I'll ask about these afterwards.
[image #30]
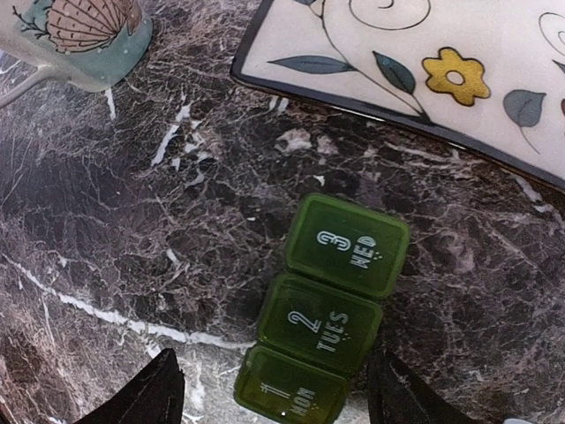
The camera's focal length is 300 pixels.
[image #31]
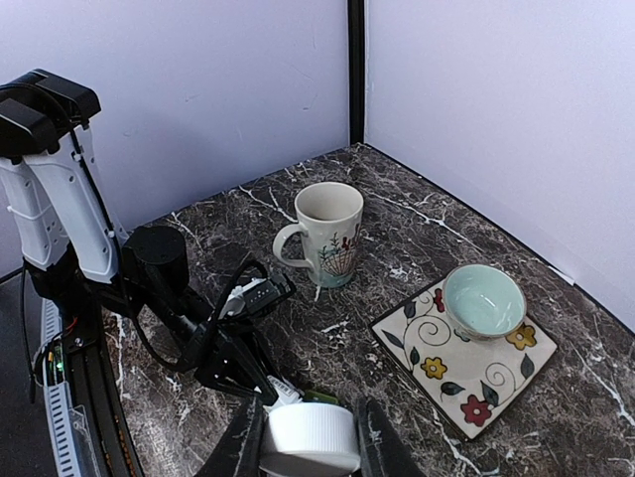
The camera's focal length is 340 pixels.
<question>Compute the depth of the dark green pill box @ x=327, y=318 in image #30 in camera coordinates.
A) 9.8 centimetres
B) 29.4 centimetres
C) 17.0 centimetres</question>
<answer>A</answer>
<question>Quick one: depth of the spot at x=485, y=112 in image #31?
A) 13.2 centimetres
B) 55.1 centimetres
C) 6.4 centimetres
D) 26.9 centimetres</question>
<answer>B</answer>
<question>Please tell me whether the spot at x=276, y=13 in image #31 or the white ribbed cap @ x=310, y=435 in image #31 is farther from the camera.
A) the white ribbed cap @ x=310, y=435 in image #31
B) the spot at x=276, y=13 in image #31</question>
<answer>B</answer>
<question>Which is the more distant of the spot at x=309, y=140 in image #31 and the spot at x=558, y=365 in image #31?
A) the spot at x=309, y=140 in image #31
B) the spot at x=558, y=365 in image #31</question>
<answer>A</answer>
